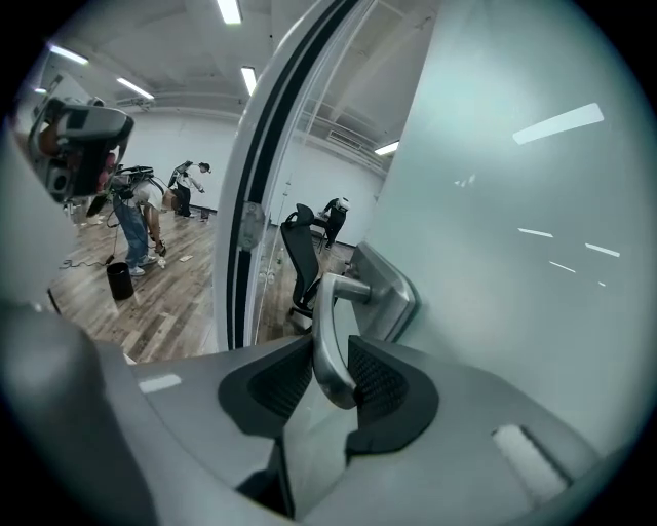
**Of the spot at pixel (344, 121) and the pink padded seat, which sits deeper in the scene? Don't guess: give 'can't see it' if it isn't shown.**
can't see it

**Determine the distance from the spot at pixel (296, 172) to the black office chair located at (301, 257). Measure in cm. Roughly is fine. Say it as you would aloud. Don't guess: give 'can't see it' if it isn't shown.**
three hundred thirty-six centimetres

